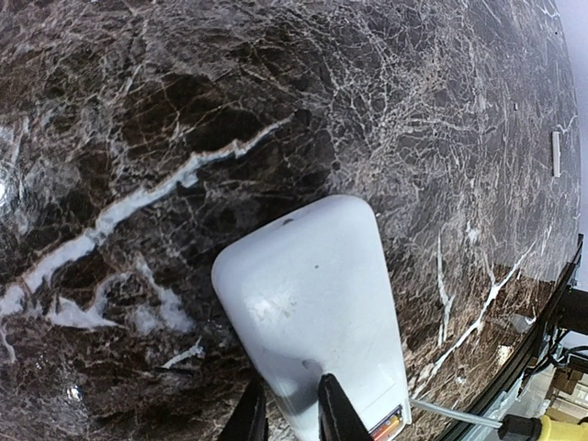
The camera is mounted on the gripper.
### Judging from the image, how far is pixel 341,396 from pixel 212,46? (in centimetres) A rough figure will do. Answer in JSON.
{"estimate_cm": 11}

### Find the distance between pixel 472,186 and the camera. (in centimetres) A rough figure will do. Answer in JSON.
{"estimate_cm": 16}

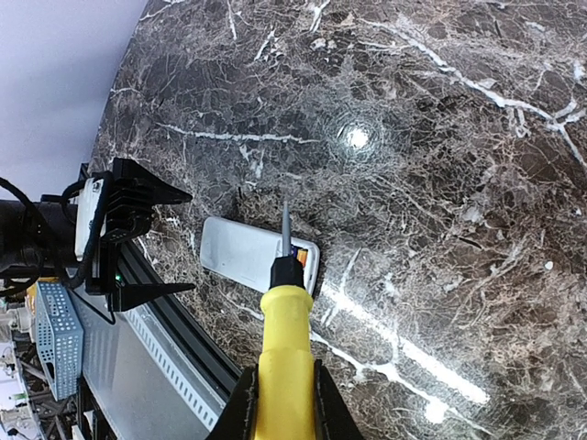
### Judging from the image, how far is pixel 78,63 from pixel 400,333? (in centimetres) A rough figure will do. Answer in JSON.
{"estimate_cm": 72}

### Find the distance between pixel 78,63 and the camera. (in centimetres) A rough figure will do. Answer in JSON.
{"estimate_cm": 50}

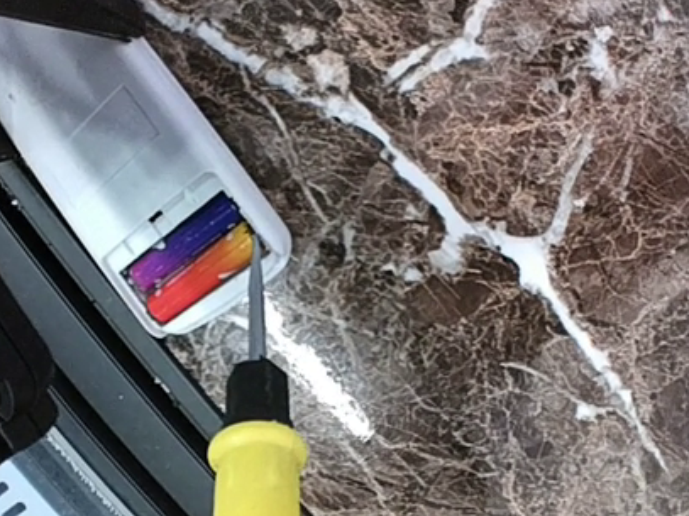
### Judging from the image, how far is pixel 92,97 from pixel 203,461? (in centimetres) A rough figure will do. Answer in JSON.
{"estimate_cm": 13}

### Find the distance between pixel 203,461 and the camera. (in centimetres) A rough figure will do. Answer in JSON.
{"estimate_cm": 19}

